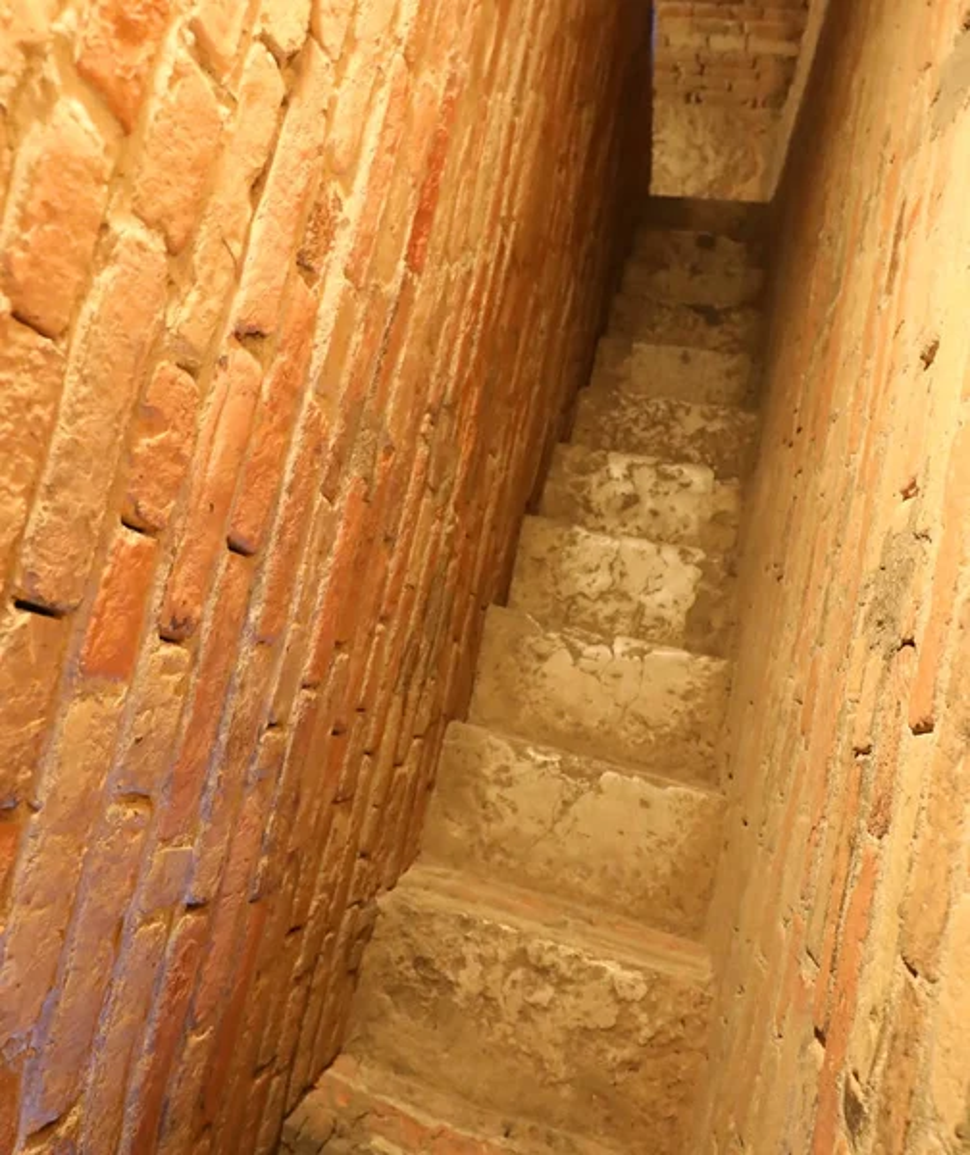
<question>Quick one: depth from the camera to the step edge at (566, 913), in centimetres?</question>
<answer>Estimated at 220.9 centimetres.</answer>
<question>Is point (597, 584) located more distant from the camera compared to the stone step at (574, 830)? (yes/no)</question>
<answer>Yes</answer>
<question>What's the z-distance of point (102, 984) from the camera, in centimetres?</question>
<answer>Somewhere near 151.3 centimetres.</answer>
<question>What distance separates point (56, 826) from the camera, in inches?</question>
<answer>About 55.7 inches.</answer>
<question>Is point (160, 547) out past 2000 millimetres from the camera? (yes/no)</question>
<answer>No</answer>
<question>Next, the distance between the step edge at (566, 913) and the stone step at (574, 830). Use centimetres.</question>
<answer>The distance is about 14.4 centimetres.</answer>
